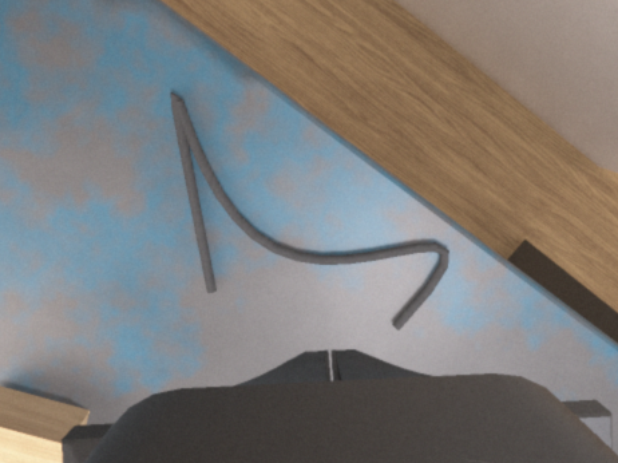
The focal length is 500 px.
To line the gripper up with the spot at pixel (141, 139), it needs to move 10 cm to the left.
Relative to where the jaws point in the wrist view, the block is 10 cm down.
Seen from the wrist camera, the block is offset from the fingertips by 17 cm to the left.
